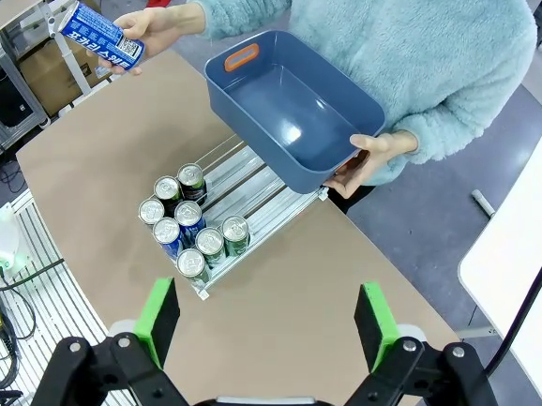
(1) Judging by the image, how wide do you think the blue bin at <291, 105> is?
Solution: About 11.3 inches
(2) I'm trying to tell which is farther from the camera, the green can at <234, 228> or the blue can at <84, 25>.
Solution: The green can
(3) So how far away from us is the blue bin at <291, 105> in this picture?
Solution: About 25.1 inches
